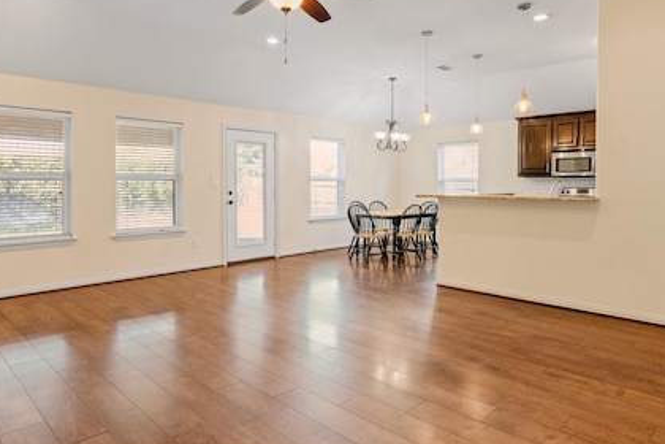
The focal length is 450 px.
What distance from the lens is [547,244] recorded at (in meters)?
4.20

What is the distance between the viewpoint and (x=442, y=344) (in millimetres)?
3269

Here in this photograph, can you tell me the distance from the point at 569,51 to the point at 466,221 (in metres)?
2.70

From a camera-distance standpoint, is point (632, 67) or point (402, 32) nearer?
point (632, 67)

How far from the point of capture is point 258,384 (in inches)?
106

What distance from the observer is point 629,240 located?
12.2ft

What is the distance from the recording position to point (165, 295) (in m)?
4.85

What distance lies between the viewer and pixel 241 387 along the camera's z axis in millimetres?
2663

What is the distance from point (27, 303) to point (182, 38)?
319 centimetres

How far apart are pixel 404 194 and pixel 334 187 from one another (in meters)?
1.85

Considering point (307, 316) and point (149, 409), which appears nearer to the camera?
point (149, 409)

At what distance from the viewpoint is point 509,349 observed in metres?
3.17

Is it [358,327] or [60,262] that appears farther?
[60,262]

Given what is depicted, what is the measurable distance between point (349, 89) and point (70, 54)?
3.91 m

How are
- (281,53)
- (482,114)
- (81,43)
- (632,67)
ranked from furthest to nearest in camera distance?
(482,114)
(281,53)
(81,43)
(632,67)

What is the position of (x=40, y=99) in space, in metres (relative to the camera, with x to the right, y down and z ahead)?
(-3.17, -1.35, 4.84)

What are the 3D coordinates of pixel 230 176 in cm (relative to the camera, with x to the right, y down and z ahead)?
(-149, -68, 654)

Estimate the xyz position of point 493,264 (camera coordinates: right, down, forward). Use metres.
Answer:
(1.66, 0.42, 4.60)

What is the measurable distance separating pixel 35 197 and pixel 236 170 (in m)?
2.52

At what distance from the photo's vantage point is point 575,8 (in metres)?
4.06

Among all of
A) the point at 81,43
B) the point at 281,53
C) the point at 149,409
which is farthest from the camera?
the point at 281,53

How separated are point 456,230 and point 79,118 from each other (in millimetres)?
4459

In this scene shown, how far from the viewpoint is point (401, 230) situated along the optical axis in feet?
24.5
